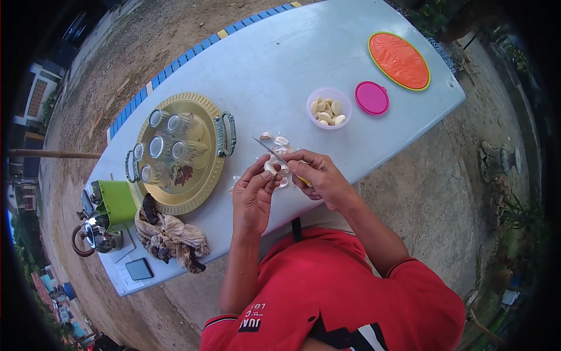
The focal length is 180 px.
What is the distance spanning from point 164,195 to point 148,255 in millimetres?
257

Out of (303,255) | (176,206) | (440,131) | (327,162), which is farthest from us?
(440,131)

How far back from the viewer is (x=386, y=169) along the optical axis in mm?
1013

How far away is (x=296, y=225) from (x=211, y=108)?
38.1 centimetres

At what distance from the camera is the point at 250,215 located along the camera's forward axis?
0.300m

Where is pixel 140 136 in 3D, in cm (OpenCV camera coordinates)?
(-43.8, -13.6, 41.0)

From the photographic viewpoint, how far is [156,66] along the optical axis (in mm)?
1155

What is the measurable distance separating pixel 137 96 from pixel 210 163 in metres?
1.042

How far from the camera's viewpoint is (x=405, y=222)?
0.984 meters

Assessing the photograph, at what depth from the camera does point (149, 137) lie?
0.419m

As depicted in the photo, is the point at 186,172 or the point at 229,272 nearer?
the point at 229,272

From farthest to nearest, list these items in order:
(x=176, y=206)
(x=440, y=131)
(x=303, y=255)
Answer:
(x=440, y=131) → (x=176, y=206) → (x=303, y=255)

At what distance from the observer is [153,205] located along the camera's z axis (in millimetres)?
401

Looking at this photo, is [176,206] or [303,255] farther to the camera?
[176,206]

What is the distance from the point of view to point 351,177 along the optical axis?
1.322 ft

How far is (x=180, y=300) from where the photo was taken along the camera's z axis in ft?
3.821

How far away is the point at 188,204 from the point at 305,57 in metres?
0.495

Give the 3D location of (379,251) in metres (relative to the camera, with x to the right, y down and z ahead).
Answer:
(0.196, 0.143, 0.305)

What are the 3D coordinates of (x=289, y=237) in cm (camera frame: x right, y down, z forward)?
(1.9, 16.2, 49.7)

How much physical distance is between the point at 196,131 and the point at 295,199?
0.307m

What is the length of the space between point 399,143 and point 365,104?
13.4 centimetres

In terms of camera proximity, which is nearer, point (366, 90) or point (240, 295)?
point (240, 295)

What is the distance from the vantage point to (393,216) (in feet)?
3.283
